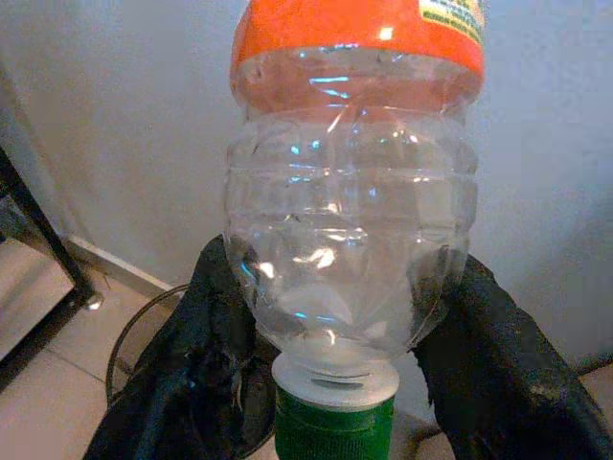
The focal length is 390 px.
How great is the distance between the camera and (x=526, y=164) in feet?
0.944

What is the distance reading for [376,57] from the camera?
6.2cm

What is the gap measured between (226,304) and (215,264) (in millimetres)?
11

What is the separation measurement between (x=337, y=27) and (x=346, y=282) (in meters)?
0.043

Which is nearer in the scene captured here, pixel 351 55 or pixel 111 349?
pixel 351 55

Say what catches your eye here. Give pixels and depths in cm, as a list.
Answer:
- bottle (350,192): 6.9 cm
- green cap (333,437): 7.5 cm

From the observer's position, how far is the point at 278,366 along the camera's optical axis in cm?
8.0

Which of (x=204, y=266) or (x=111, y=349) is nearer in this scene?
(x=204, y=266)

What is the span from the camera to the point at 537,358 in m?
0.060

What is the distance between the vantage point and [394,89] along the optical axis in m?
0.066

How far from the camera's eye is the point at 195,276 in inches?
3.06

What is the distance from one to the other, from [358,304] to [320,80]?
0.040 meters

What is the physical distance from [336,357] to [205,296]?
2.7 cm

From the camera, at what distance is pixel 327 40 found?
62mm

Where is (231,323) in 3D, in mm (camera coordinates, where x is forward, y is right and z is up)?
(71, -13, -18)

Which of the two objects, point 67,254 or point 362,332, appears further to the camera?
point 67,254

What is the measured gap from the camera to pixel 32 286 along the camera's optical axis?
81.5 centimetres

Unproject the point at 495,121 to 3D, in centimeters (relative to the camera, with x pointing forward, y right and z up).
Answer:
(27.5, 13.6, 7.5)
